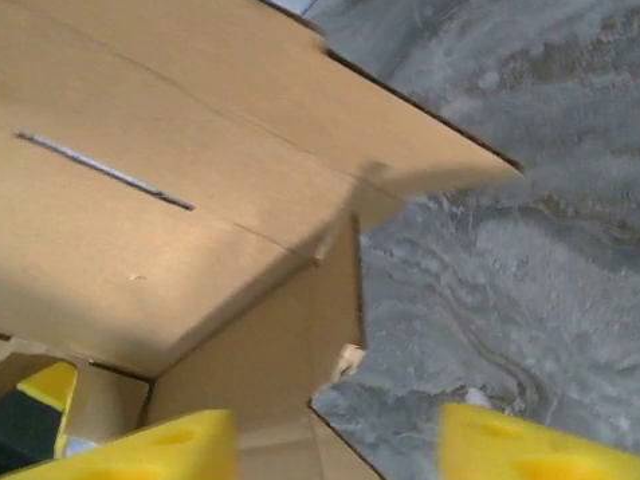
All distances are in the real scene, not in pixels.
how far apart point (278, 229) and point (548, 184)
around 23.2cm
point (548, 184) further from lens than point (421, 318)
no
distance from camera to point (278, 229)?
around 17.8cm
how far away is point (615, 101) from the camera in this shot
around 30.5cm
What is the distance between the camera and point (242, 303)?
around 24.0cm
Of point (379, 384) and point (4, 140), which one is farther from the camera?
point (379, 384)
